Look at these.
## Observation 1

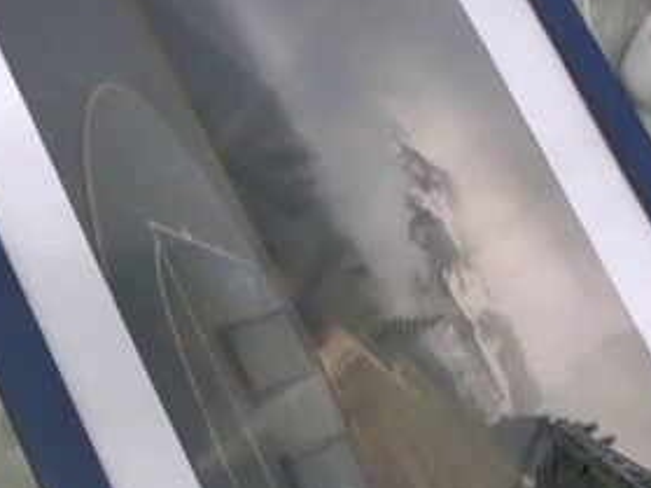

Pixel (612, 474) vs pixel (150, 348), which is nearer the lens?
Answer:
Pixel (612, 474) is closer.
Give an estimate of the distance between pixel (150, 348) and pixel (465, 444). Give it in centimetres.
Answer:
Roughly 14.2 cm in a straight line.
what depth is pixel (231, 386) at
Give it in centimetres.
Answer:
39.5 cm.
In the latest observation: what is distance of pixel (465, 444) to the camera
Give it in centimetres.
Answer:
About 42.9 cm.
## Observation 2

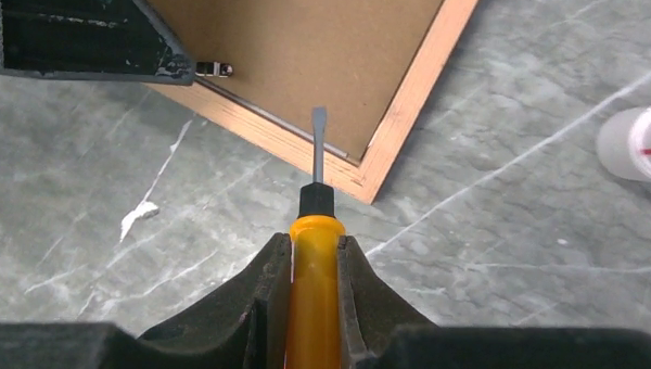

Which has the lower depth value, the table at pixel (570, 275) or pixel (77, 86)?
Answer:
The table at pixel (570, 275) is closest.
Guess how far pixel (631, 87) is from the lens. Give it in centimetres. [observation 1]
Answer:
Pixel (631, 87) sits about 52.5 cm away.
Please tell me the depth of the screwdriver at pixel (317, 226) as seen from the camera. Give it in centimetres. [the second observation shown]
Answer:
Somewhere near 15.1 cm.
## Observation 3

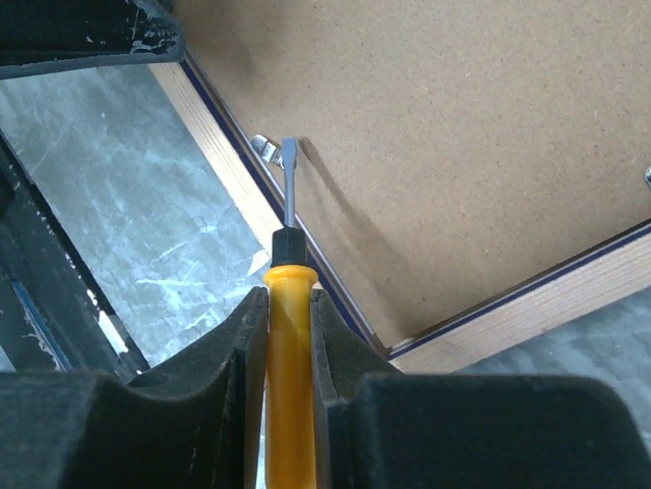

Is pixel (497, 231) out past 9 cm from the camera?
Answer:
Yes.
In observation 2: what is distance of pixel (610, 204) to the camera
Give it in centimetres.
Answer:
Around 23.7 cm.
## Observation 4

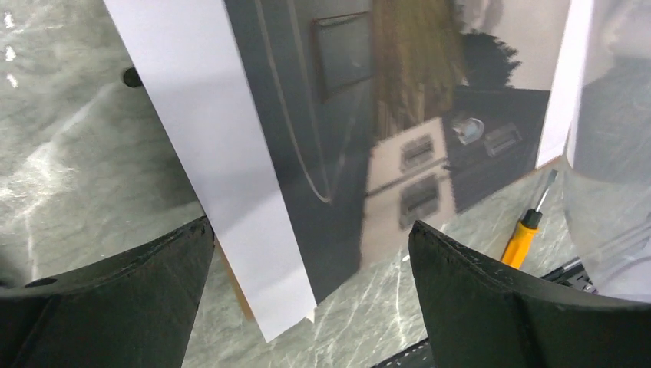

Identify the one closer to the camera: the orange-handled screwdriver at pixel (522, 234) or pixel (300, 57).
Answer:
Pixel (300, 57) is nearer.
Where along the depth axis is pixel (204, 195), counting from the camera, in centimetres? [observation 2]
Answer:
Looks like 28.3 cm.
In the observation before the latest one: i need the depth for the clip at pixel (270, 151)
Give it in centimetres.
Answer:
The clip at pixel (270, 151) sits about 19.4 cm away.
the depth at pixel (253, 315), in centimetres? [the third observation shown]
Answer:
Estimated at 11.3 cm.
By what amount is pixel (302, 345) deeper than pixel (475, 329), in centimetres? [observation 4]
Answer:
Looks like 17.4 cm.
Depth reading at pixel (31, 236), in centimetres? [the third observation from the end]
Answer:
Estimated at 31.0 cm.
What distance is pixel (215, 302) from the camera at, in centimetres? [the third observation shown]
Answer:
Maybe 23.7 cm.
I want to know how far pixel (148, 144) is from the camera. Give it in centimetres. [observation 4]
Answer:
About 14.1 cm.
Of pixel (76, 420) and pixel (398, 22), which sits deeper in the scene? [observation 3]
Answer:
Probably pixel (398, 22).
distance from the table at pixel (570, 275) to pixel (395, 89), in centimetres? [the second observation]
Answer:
They're about 13.3 cm apart.
